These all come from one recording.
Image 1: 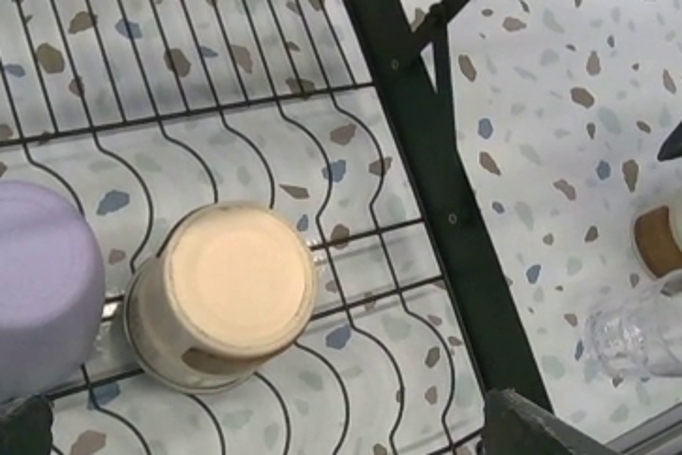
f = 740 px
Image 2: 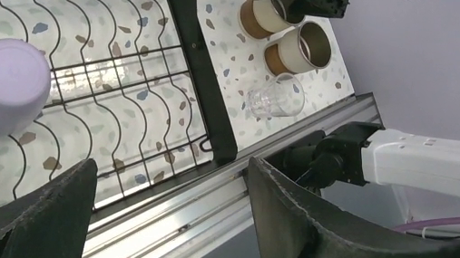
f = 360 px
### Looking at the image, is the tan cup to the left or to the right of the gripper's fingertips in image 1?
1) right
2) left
2

